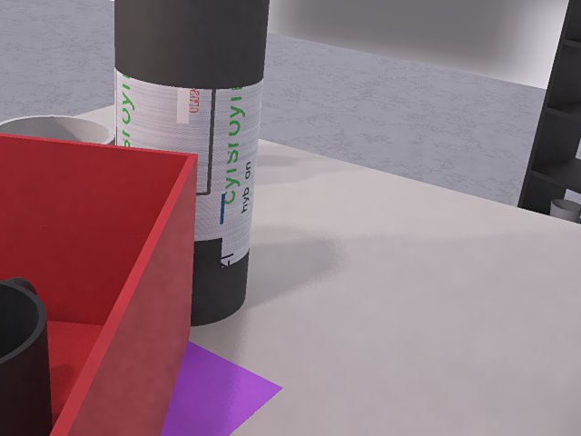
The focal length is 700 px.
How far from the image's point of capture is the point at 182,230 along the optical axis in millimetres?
360

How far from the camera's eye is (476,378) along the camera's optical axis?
426 mm

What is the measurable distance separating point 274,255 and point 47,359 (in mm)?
265

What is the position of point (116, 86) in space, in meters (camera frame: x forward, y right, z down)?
(0.408, -0.100, -0.076)

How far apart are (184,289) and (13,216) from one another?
10.8cm

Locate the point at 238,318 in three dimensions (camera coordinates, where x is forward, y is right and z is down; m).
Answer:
(0.463, -0.034, 0.066)

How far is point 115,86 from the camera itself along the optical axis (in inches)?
16.16

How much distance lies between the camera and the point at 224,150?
0.406m

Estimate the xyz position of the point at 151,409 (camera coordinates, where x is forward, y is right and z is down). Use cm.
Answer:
(32.0, -6.3, 8.7)

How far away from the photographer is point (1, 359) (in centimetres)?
26.9

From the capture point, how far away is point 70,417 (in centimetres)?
19.3

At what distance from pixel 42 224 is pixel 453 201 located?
41.7cm

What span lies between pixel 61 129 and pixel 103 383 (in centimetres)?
28.4

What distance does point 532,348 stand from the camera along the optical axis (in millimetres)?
462

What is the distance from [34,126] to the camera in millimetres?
460

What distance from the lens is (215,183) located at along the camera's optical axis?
0.412 meters
